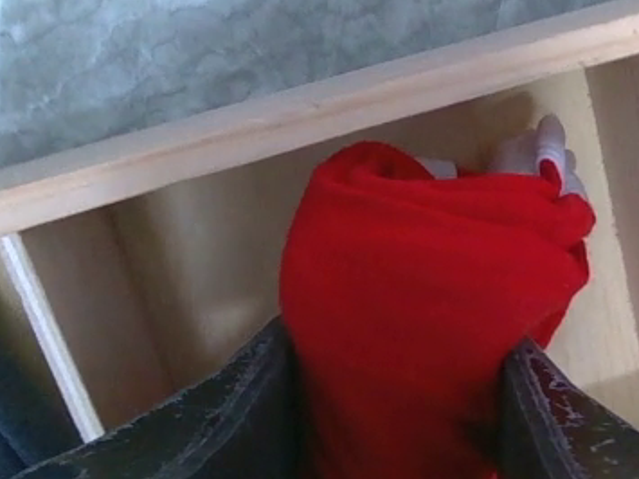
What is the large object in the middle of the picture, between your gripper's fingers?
It is a bunched-up piece of red fabric.
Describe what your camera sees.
Two dark gripper fingers are at a piece of bright red fabric in an open, light wooden drawer or box, with something pale tucked behind the fabric and a mottled grey surface above.
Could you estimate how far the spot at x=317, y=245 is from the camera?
119 mm
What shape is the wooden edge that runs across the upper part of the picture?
A long, straight strip
